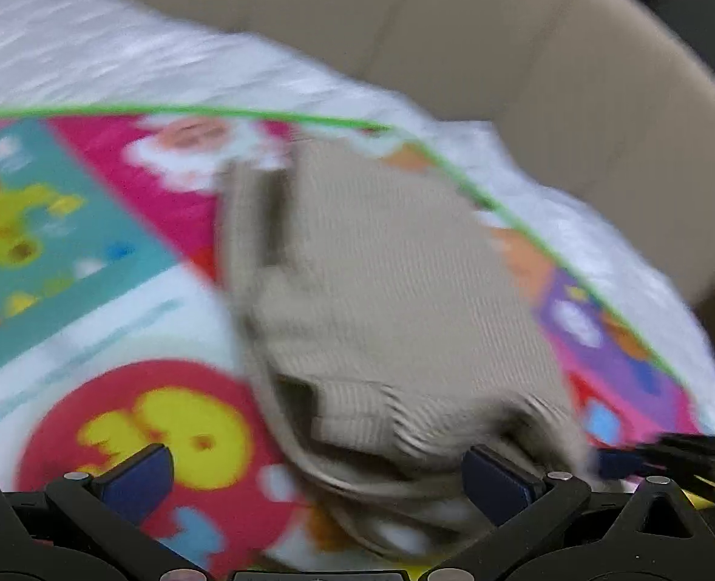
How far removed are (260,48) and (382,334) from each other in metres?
0.484

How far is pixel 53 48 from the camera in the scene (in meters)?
0.364

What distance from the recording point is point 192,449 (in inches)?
6.92

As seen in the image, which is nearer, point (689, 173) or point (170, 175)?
point (170, 175)

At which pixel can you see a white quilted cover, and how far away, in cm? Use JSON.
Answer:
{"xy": [73, 53], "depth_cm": 37.1}

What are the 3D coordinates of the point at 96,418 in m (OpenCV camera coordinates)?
(-0.110, 0.053, 0.164)

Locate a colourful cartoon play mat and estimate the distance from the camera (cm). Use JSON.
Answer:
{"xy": [12, 278], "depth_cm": 18.6}

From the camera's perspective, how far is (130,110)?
326mm

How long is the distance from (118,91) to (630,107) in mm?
642

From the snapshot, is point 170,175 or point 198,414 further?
point 170,175

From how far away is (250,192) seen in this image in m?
0.270

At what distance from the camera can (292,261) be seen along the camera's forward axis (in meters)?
0.228

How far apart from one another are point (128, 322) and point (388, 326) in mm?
130

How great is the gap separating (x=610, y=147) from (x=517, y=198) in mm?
219

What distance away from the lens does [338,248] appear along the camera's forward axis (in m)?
0.240

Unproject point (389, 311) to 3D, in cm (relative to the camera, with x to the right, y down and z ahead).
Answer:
(1.7, 1.1, 23.3)

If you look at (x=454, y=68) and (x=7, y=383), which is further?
(x=454, y=68)

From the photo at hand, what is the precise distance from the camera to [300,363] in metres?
0.201

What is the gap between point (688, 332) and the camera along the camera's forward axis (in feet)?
1.917
